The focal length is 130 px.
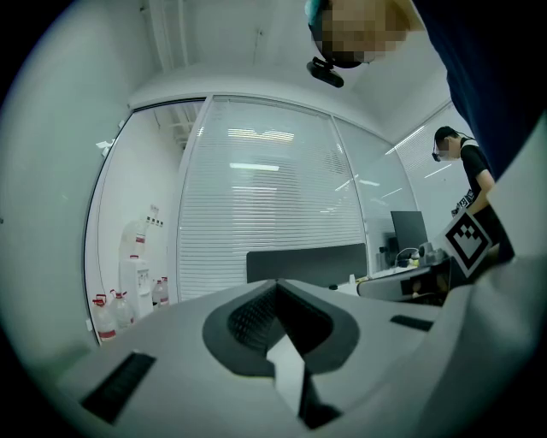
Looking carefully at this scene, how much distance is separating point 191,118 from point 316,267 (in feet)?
10.336

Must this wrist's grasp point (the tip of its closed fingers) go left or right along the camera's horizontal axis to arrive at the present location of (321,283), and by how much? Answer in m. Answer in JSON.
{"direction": "right", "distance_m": 0.264}

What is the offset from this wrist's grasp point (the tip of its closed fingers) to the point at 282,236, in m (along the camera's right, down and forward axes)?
(0.039, 0.055, 0.619)

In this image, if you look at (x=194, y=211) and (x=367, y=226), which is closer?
(x=194, y=211)

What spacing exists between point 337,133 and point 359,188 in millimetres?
632

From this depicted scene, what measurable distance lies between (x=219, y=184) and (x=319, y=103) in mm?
1482

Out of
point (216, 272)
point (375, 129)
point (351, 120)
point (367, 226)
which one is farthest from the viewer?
point (375, 129)

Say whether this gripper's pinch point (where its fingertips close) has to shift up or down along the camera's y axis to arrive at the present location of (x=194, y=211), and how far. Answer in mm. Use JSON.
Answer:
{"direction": "up", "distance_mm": 86}

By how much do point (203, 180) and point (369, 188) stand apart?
132.1 centimetres

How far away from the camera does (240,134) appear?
832mm

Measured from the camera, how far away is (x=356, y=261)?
753 millimetres

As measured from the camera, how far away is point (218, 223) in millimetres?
667

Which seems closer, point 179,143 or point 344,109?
point 344,109

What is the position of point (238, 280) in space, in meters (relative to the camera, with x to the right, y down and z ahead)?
(-0.189, 0.326, 0.619)

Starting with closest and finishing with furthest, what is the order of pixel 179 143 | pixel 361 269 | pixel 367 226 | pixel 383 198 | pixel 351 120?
pixel 361 269, pixel 367 226, pixel 383 198, pixel 351 120, pixel 179 143

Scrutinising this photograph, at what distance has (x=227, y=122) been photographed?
0.837 meters

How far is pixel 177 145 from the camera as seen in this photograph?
7.437ft

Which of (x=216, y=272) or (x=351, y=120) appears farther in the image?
(x=351, y=120)

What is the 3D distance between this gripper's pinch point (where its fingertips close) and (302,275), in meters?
0.619

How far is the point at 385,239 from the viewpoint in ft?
3.028

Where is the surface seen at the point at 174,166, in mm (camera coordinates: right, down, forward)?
(-2168, -1119, 2292)

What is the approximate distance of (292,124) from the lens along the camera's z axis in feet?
3.213

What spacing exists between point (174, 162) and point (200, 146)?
2.380m

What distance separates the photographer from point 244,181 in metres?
0.754

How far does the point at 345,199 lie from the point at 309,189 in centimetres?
31.2

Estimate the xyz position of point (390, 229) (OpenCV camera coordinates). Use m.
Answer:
(1.086, 0.114, 0.966)

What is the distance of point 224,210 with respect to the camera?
27.13 inches
